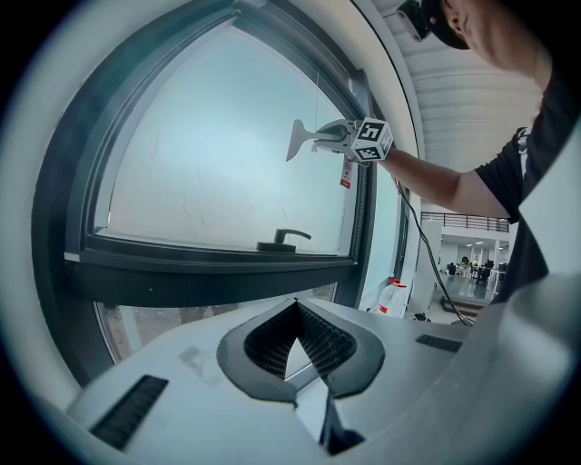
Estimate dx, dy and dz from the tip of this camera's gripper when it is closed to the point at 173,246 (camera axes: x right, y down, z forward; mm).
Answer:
(-207, -29, 77)

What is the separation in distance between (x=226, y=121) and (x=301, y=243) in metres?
0.404

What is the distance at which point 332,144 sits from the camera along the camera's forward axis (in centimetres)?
32.4

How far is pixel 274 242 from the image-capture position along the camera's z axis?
0.351m

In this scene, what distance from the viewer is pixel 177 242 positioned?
219 mm

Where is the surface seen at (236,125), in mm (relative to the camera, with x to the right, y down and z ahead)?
(-140, -265, 278)

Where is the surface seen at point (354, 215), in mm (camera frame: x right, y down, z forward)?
(294, -78, 621)

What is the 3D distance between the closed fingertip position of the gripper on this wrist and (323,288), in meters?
0.563

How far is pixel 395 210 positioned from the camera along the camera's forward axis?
1721 mm

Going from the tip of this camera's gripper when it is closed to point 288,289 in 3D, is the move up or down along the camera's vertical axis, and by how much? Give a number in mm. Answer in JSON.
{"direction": "down", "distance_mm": 99}

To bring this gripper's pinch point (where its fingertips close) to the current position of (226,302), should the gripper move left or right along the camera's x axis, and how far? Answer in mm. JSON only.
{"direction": "left", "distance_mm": 140}

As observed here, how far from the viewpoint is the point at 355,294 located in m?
0.609

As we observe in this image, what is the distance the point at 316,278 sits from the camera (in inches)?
16.80

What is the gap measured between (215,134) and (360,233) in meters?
0.659

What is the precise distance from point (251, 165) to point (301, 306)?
334 millimetres

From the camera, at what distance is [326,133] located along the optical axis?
33.0cm

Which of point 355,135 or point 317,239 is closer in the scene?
point 355,135

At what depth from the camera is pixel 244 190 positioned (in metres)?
0.315

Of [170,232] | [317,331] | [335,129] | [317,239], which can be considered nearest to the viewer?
[317,331]

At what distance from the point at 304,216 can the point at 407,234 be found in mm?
3324

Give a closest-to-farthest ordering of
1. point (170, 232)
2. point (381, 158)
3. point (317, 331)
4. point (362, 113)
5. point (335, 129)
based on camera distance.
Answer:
point (317, 331) → point (170, 232) → point (381, 158) → point (335, 129) → point (362, 113)

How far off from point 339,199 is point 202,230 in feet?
1.772

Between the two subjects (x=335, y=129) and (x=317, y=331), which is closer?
(x=317, y=331)

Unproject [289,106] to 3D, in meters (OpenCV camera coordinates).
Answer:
(-0.013, -0.421, 0.366)

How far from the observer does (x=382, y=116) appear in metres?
1.124

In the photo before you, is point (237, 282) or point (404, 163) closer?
point (237, 282)

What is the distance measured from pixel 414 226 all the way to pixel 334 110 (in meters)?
3.196
